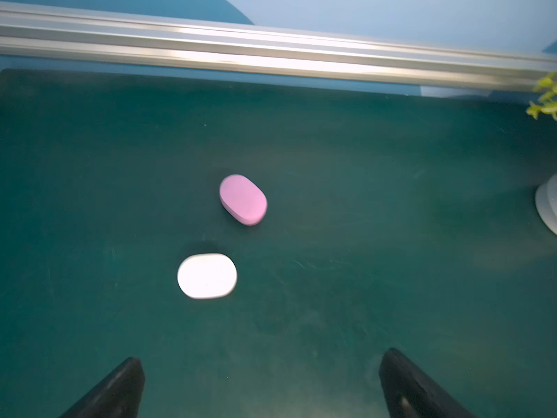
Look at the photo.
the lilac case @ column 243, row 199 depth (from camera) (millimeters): 269
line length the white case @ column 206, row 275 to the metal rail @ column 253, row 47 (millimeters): 250
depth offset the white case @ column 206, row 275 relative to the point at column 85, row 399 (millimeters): 173
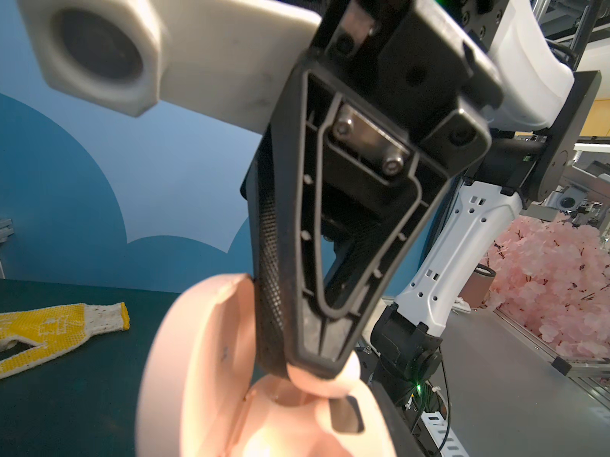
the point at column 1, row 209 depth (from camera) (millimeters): 490
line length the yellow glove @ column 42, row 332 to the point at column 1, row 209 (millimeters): 279
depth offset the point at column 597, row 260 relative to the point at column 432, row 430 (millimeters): 304
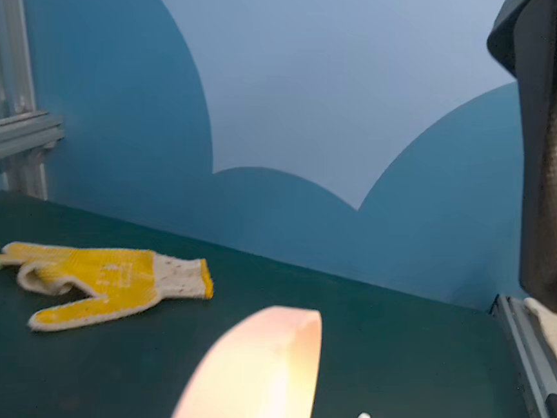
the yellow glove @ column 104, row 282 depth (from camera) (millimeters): 509
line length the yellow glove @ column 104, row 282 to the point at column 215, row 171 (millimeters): 218
